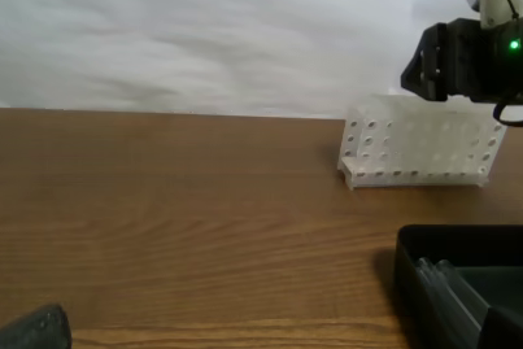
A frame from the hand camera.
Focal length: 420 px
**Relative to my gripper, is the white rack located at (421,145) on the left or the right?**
right

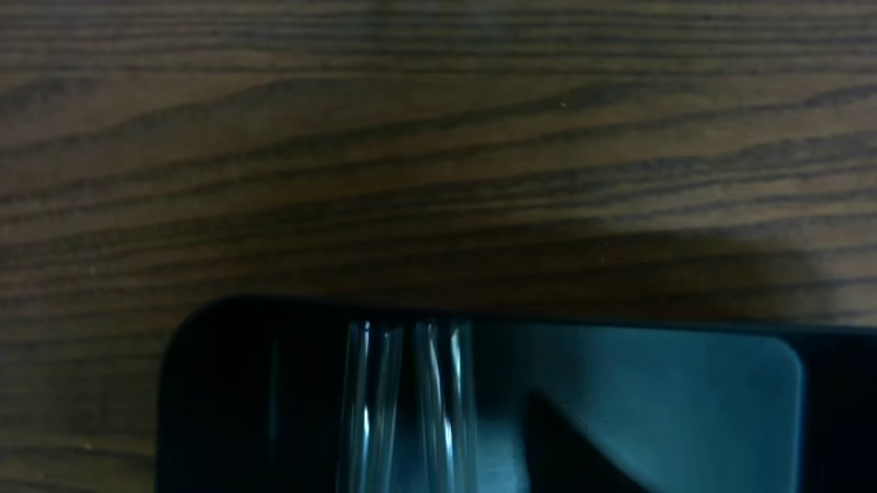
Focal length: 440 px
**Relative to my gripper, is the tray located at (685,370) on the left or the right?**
right

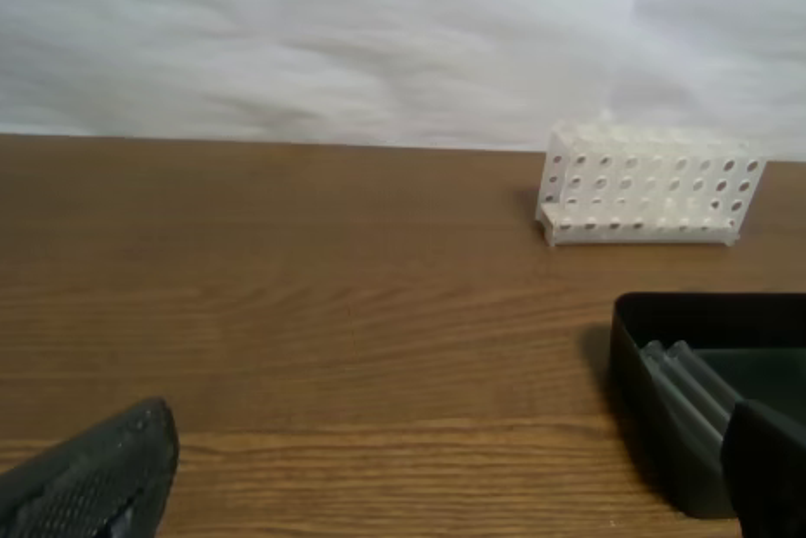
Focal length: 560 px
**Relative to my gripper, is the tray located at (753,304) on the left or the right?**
right

